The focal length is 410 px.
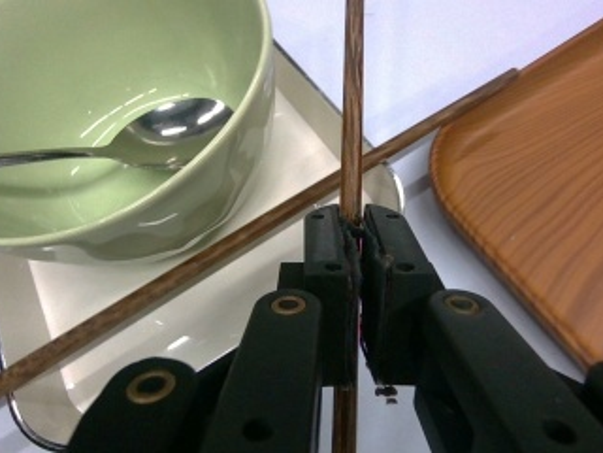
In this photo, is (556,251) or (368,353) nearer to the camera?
(368,353)

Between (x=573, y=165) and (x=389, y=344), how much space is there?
12.0 centimetres

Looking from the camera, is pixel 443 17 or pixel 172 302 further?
pixel 443 17

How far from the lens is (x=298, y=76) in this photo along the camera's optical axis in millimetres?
175

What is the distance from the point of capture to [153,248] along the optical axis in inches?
4.95

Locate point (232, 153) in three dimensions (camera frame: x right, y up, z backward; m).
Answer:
(-0.019, 0.020, -0.113)

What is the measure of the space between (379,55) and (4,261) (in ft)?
0.613

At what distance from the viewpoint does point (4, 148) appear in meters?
0.156

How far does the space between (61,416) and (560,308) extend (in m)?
0.171

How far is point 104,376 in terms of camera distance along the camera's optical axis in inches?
5.93

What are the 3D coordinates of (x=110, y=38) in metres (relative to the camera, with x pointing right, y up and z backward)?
(-0.079, 0.078, -0.170)

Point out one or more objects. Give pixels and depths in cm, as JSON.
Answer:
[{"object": "green bowl", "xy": [91, 123], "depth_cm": 18.1}]

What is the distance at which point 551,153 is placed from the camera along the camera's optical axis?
0.154 metres

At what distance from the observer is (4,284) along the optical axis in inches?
6.35

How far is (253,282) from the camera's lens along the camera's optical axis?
15.5cm

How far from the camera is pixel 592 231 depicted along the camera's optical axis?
0.139m

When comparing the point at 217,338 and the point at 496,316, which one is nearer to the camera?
the point at 496,316

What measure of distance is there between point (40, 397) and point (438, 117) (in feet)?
0.570
